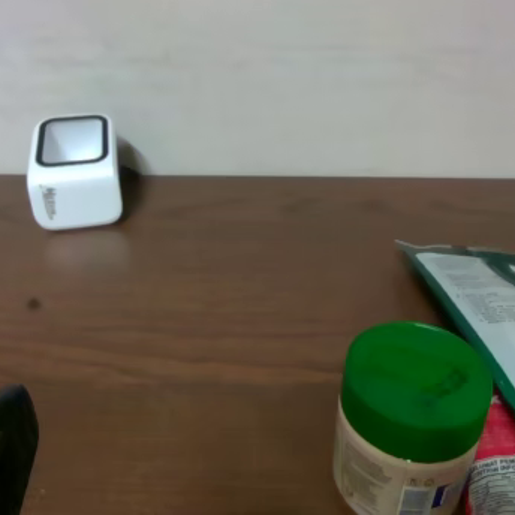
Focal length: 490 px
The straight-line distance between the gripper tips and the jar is one hundred thirty-five millimetres.
